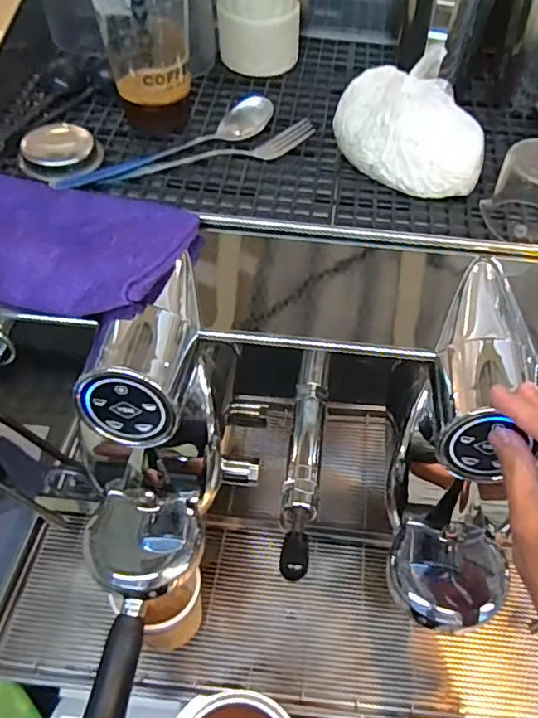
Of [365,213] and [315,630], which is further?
[315,630]

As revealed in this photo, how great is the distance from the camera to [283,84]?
59.3 centimetres

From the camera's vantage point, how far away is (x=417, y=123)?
47.1cm

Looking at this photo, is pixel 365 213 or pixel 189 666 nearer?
pixel 365 213

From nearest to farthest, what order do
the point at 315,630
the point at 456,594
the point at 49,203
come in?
1. the point at 49,203
2. the point at 456,594
3. the point at 315,630

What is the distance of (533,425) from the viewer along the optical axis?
0.32 metres

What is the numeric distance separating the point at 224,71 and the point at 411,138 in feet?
0.77

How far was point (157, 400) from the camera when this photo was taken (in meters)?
0.38

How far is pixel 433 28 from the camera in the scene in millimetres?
510

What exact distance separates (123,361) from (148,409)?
0.04 m

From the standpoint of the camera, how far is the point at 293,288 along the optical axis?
3.515 feet

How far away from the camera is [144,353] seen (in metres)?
0.40

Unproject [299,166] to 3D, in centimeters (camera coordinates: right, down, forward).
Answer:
(2.8, -16.4, 51.7)

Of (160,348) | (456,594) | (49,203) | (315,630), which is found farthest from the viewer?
(315,630)

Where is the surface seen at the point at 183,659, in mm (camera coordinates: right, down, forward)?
(-84, 299, 554)

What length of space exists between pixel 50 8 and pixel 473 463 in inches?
22.56

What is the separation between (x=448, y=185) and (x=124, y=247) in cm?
25.7

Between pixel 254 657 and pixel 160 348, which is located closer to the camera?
pixel 160 348

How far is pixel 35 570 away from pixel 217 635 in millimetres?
209

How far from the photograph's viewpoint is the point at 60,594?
0.61 m

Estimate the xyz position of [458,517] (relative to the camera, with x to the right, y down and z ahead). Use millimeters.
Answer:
(153, 129, 446)

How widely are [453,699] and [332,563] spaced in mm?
176

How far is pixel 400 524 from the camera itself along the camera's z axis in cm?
44.8
